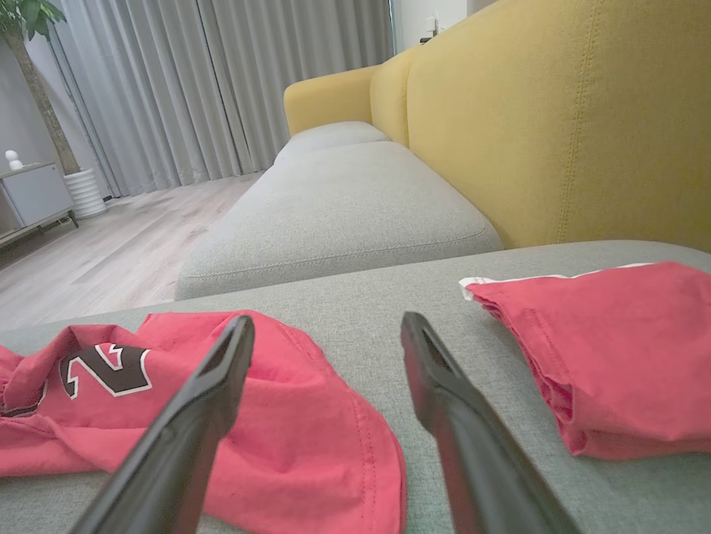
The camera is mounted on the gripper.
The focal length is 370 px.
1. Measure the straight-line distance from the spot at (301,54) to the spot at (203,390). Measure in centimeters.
Best guess: 368.5 centimeters.
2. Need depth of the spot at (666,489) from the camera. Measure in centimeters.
16.2 centimeters or so.
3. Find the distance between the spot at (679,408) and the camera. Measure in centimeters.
About 16.2 centimeters from the camera.
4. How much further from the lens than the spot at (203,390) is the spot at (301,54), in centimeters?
315.9 centimeters behind.
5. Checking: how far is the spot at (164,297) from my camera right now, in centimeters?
131.0 centimeters or so.
